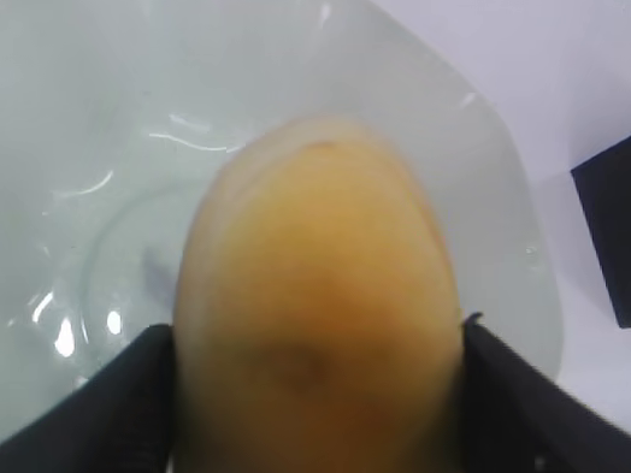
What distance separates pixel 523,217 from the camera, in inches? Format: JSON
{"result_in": 7.6}
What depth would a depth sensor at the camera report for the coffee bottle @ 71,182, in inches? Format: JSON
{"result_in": null}
